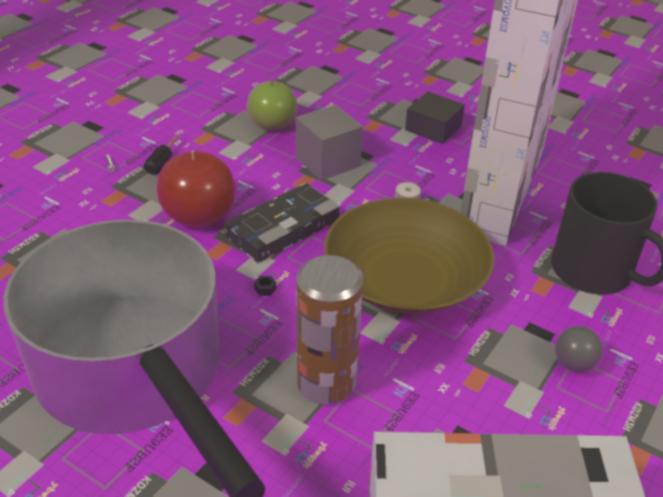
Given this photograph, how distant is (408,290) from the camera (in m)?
0.829

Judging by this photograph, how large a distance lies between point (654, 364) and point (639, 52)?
655mm

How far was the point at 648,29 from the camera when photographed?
1.313m

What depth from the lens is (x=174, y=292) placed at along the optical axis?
80.2cm

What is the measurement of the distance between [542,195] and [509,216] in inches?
4.66

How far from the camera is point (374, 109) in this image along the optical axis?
109.8cm

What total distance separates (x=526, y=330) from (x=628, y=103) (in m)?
0.494

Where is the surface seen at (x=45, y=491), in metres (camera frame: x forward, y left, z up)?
(0.653, 0.223, -0.190)

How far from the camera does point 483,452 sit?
60.0 centimetres

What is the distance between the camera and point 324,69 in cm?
117.7

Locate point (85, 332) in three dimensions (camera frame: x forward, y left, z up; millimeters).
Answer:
(776, 228, -78)

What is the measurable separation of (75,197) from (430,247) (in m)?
0.401

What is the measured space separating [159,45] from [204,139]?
0.260m

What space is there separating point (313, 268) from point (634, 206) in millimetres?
382

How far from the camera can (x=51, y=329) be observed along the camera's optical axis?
77.4 centimetres

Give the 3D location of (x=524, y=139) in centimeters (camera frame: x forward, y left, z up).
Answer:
(80.3, -19.0, 10.7)

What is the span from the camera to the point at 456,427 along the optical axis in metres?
0.707

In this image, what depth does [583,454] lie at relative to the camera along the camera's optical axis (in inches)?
23.64
